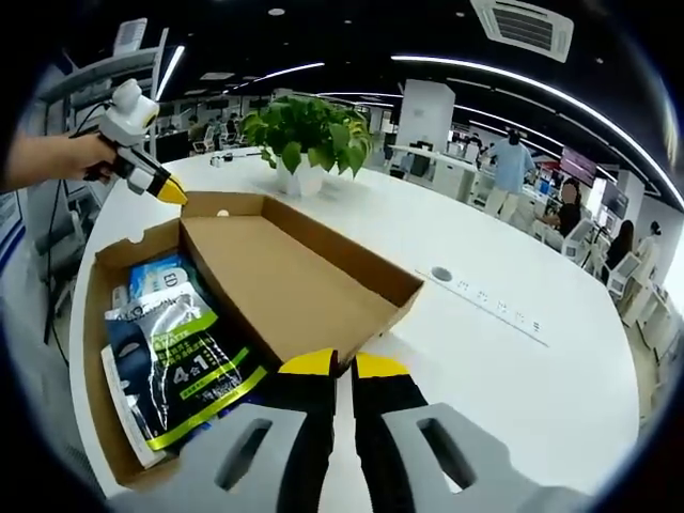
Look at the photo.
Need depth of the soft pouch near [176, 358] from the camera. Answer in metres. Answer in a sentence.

The range from the camera to the soft pouch near [176, 358] is 0.130 metres.

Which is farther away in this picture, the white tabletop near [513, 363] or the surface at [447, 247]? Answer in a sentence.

As for the white tabletop near [513, 363] and the surface at [447, 247], the farther away is the surface at [447, 247].

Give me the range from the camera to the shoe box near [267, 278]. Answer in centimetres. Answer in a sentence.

The shoe box near [267, 278] has a depth from the camera of 21.5 centimetres.

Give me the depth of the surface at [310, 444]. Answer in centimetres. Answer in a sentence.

Along the camera's viewing axis, the surface at [310, 444] is 4.8 centimetres out.

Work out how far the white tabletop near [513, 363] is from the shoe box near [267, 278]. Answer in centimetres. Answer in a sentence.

As the crow flies, the white tabletop near [513, 363] to the shoe box near [267, 278] is 33.2 centimetres.

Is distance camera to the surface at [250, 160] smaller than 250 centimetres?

yes

